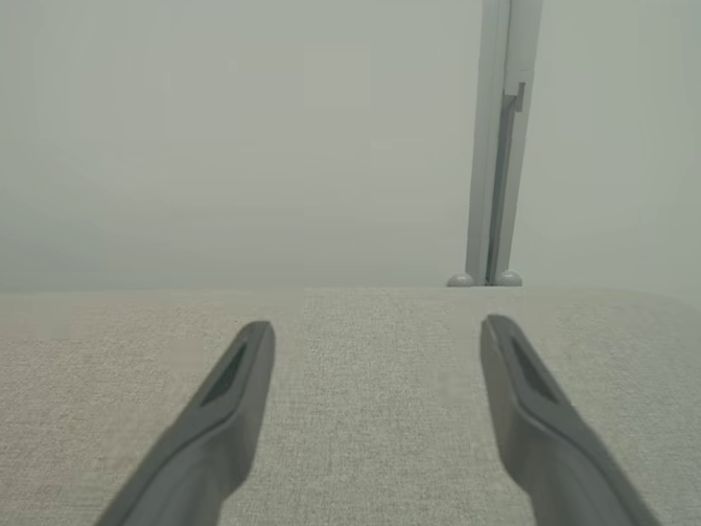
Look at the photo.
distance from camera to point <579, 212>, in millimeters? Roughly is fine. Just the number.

733

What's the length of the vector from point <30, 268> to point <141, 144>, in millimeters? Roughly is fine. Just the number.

280

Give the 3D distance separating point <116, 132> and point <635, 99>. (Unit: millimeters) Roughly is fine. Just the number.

691

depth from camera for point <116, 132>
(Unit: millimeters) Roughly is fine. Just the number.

708

